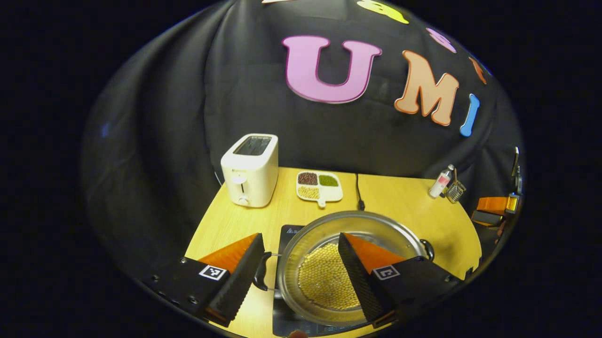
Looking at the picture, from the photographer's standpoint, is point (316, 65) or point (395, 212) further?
point (395, 212)

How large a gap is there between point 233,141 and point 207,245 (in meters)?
0.414

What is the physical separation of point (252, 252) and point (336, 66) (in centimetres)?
51.7

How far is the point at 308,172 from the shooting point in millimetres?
563

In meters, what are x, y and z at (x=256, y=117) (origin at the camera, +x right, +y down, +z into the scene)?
(-0.151, -0.210, 0.461)

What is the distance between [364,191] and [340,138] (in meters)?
0.232

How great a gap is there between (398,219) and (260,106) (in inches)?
24.37

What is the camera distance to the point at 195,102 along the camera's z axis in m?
0.371

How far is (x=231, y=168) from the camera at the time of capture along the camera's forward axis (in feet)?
1.072

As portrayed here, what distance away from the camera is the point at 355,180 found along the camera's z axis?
22.12 inches

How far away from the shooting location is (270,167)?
404mm

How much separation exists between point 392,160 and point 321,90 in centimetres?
42.2

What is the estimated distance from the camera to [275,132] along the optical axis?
1.635ft

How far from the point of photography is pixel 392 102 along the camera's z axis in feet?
1.279

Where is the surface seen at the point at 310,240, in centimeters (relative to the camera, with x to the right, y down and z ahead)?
(1.5, 12.7, 22.1)

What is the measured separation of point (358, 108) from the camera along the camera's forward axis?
424mm

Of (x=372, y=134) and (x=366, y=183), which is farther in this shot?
(x=366, y=183)

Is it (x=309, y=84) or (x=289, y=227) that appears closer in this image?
(x=289, y=227)

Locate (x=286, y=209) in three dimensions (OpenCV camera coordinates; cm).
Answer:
(-4.2, 12.2, 41.2)

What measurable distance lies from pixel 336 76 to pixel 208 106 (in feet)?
1.468

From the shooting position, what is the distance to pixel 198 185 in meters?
0.509

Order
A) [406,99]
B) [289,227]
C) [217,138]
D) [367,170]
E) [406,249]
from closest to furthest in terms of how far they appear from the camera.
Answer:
1. [406,249]
2. [289,227]
3. [406,99]
4. [217,138]
5. [367,170]

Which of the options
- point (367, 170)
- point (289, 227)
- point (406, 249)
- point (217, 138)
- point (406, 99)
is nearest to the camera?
point (406, 249)
